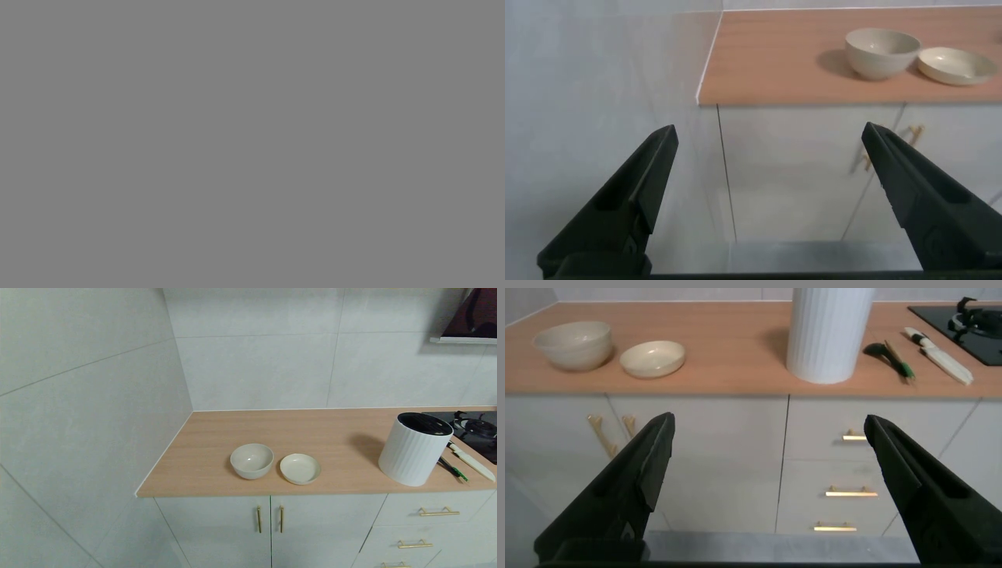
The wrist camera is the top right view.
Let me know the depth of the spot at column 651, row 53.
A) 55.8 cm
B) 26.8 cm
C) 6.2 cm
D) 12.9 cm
B)

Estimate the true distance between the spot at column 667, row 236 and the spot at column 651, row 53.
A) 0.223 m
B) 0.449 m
A)

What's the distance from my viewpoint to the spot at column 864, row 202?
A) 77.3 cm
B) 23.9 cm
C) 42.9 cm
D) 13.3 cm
A)

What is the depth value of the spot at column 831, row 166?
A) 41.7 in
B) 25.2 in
B)

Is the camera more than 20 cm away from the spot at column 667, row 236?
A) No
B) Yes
B)

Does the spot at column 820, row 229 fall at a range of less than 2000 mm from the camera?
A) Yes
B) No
A)

